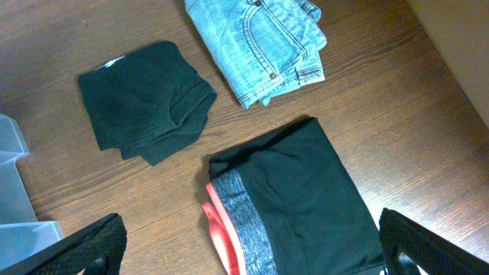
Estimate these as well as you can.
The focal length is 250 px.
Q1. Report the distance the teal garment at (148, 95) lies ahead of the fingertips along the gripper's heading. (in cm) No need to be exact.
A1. 26 centimeters.

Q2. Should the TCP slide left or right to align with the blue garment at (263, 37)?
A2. Right.

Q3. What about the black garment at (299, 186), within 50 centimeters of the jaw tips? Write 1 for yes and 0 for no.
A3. 1

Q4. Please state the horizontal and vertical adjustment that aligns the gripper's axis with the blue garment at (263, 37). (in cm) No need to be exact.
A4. Right: 3 centimeters / up: 5 centimeters.

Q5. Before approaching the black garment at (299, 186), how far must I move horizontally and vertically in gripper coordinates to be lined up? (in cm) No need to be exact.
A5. Right: 8 centimeters / down: 13 centimeters.

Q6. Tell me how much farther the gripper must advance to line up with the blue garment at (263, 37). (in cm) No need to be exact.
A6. 31 centimeters.

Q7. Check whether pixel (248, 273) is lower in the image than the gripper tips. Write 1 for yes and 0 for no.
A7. 1.

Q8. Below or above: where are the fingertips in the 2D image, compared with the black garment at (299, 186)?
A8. Below.

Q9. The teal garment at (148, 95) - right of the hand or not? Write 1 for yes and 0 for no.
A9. 0

